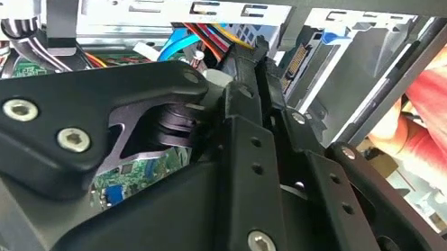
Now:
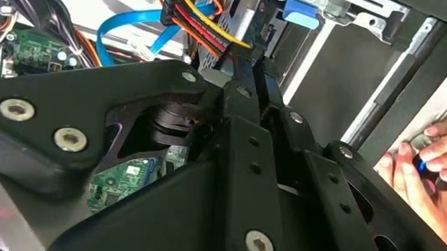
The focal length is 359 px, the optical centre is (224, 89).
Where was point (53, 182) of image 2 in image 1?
on the gripper
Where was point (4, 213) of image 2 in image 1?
on the gripper
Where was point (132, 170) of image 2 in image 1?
hidden
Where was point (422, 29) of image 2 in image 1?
[426, 23]
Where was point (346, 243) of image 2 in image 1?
on the gripper
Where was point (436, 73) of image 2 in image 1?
[434, 51]
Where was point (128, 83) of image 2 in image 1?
on the gripper
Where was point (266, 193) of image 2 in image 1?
on the gripper
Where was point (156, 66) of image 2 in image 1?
on the gripper
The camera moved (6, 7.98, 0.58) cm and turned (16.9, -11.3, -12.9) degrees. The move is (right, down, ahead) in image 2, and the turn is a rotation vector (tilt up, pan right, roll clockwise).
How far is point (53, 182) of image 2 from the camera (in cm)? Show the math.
Same point in image 1: it moves with the camera, so can't triangulate
Depth: about 6.7 cm
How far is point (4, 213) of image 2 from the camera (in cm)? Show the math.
Same point in image 1: it moves with the camera, so can't triangulate
Depth: about 6.7 cm
